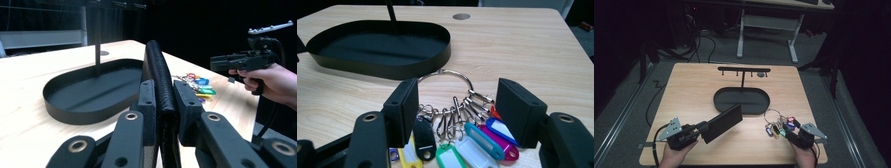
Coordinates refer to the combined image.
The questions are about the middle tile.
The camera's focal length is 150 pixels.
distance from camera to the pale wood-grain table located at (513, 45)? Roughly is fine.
The distance between the lens and the pale wood-grain table located at (513, 45) is 12 in.

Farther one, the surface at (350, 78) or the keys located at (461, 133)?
Seen from the camera, of the surface at (350, 78) and the keys located at (461, 133) the further one is the surface at (350, 78).

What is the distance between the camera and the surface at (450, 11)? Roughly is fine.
The surface at (450, 11) sits 18 in from the camera.

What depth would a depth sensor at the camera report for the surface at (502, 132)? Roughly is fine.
The distance between the lens and the surface at (502, 132) is 6 in.

